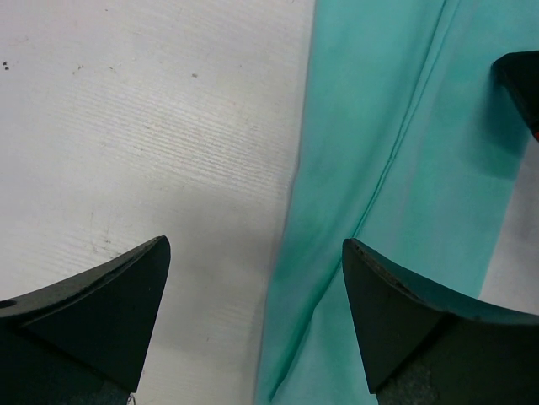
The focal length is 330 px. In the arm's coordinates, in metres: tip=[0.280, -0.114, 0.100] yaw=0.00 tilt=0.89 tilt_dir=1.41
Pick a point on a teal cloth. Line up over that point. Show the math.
Teal cloth: at (414, 139)
Spot straight below the gripper: (238, 229)
Gap right in the image ≈ 0.132 m
Gap up in the image ≈ 0.068 m
Image right, in the arm's axes = (cos(yaw), sin(yaw)) = (cos(0.00), sin(0.00)) = (1.000, 0.000)
Image up, in the arm's axes = (-sin(yaw), cos(yaw)) = (0.000, 1.000)
Move = gap right × image right + gap up × image up = 0.132 × (1.000, 0.000) + 0.068 × (0.000, 1.000) = (0.132, 0.068) m
Goal = tip + move = (0.280, -0.114) + (0.132, 0.068) = (0.412, -0.046) m
Length of the move = √(0.132² + 0.068²) = 0.148 m
Lined up already (within 0.02 m)? 0.148 ≥ 0.02, so no
